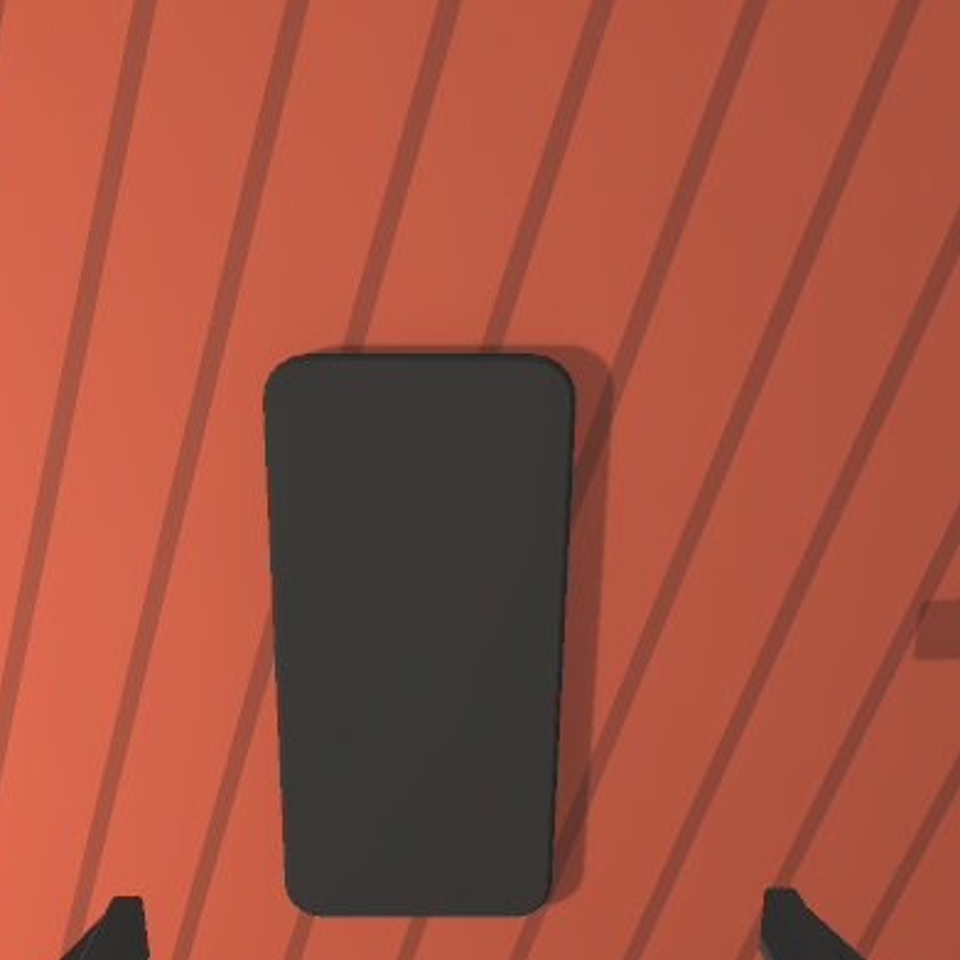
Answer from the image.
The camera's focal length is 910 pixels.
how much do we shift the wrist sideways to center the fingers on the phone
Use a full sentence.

The lateral offset of the phone from the gripper fingertips is 0.006 meters left.

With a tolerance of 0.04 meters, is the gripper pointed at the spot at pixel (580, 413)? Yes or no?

No.

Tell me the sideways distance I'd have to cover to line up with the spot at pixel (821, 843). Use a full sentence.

The arm's lateral step to align the jaws with the spot at pixel (821, 843) is 0.113 meters right.

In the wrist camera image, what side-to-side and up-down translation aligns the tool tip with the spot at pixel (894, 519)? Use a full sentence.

In the plane normal to the approach direction, the tool must move to align with the spot at pixel (894, 519) by 0.120 meters right and 0.044 meters up.

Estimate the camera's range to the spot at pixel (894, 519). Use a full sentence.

The spot at pixel (894, 519) is at a depth of 0.242 meters.

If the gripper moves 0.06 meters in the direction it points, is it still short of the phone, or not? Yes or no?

Yes.

